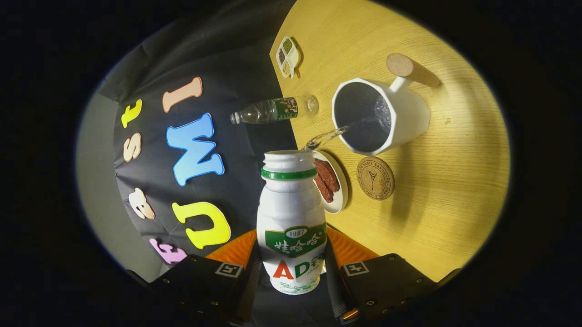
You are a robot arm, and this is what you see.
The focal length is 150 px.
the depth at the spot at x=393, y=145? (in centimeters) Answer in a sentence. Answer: Along the camera's viewing axis, the spot at x=393, y=145 is 10.2 centimeters out.
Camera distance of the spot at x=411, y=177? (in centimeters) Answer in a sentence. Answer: From the viewpoint of this photo, the spot at x=411, y=177 is 17.5 centimeters away.
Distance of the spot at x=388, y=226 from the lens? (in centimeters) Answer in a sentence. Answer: From where the picture was taken, the spot at x=388, y=226 is about 24.2 centimeters away.
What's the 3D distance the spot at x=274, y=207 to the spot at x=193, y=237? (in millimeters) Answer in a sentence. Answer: The Euclidean distance from the spot at x=274, y=207 to the spot at x=193, y=237 measures 854 millimeters.
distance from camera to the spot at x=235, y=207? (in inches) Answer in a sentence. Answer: The range from the camera to the spot at x=235, y=207 is 25.4 inches.
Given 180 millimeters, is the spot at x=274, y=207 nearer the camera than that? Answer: Yes
